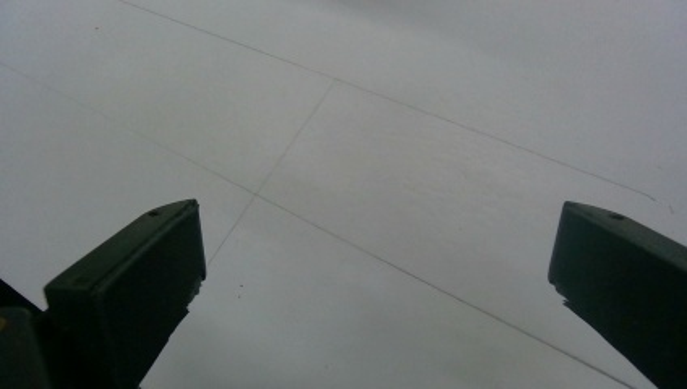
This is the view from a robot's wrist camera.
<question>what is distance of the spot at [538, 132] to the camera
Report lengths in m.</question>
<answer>0.201</answer>
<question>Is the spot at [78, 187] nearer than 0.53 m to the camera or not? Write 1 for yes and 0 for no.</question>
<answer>1</answer>
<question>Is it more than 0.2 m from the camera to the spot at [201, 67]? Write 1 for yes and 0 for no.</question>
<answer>1</answer>
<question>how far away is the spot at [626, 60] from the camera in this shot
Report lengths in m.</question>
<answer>0.215</answer>
